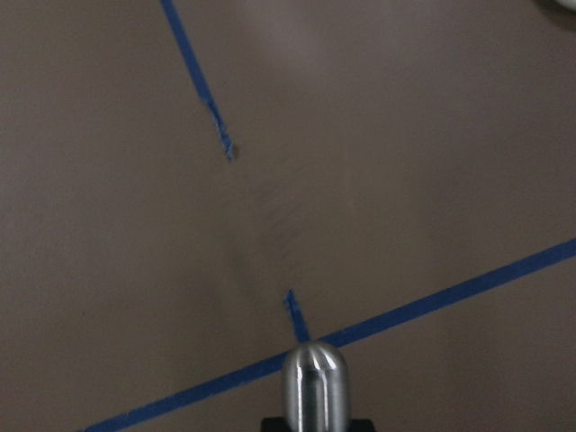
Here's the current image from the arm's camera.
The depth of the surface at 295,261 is 28 centimetres.
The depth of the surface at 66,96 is 34 centimetres.
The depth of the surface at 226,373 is 28 centimetres.
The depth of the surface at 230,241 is 29 centimetres.
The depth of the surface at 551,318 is 25 centimetres.
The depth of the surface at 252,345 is 28 centimetres.
